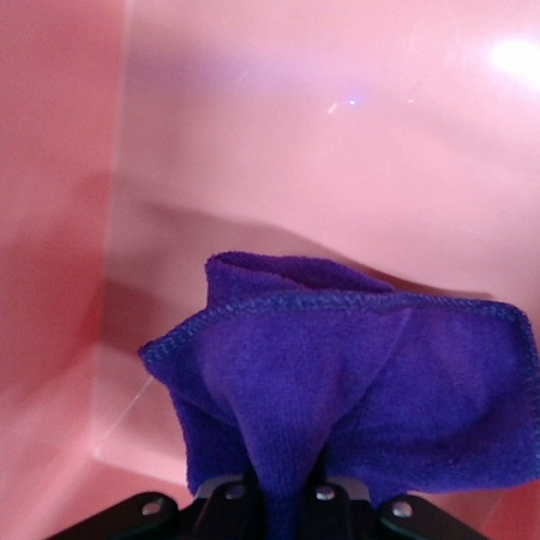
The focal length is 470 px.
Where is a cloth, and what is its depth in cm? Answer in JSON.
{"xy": [306, 357], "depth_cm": 13.0}
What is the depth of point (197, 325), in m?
0.139
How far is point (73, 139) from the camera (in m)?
0.155
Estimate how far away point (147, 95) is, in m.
0.170
